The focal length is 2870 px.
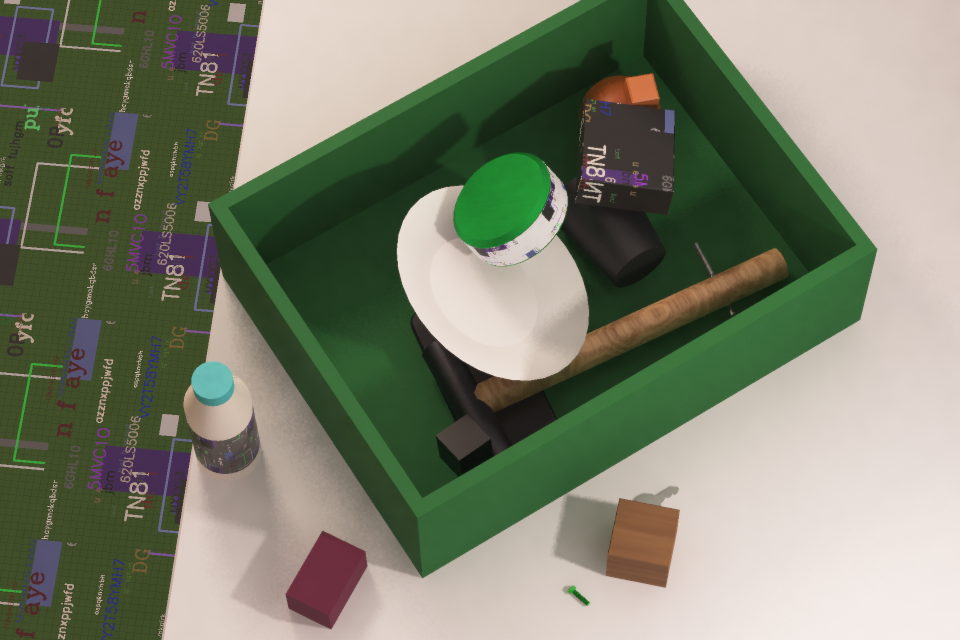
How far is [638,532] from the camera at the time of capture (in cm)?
211.1

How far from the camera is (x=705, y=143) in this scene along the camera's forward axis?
2.302 m

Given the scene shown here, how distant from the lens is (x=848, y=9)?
2.359 m

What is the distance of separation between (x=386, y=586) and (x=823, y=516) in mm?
333

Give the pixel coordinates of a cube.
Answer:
(641, 91)

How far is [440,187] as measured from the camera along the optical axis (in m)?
2.288

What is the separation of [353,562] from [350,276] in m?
0.252

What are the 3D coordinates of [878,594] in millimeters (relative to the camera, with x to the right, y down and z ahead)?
(296, 204, 2136)

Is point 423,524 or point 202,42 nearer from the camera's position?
point 423,524

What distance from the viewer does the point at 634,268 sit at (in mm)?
2212

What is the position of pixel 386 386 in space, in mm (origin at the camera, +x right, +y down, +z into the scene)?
(-72, 51, 2212)

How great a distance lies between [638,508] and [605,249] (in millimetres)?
212

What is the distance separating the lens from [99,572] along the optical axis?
3.080m

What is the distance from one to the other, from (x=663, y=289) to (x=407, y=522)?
0.307 m

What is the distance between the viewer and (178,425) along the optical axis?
315.5cm

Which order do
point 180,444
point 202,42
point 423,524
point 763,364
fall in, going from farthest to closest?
point 202,42 > point 180,444 > point 763,364 > point 423,524

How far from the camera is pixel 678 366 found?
2089mm

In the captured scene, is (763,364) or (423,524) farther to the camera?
(763,364)
